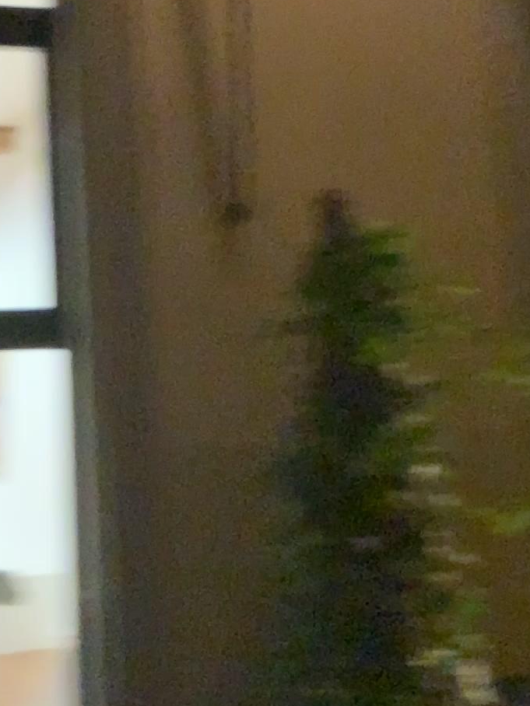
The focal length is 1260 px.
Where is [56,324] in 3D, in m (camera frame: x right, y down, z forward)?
(-0.53, -0.07, 3.22)

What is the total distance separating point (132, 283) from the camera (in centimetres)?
327

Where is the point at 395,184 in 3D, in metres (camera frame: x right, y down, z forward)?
(0.36, -0.46, 3.44)

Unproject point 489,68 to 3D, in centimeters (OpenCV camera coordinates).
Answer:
(65, -83, 361)

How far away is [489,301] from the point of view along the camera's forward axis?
3.55 meters

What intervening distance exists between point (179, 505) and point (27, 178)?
920 mm

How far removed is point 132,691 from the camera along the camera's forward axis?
316 cm

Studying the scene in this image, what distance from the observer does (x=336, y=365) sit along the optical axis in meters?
3.13

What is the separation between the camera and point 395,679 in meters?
2.92

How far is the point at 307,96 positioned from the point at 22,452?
1.22 meters

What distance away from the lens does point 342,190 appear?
3.39m

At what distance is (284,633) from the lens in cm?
288

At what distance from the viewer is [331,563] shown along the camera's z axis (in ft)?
9.65

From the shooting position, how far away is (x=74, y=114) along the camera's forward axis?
3274 mm
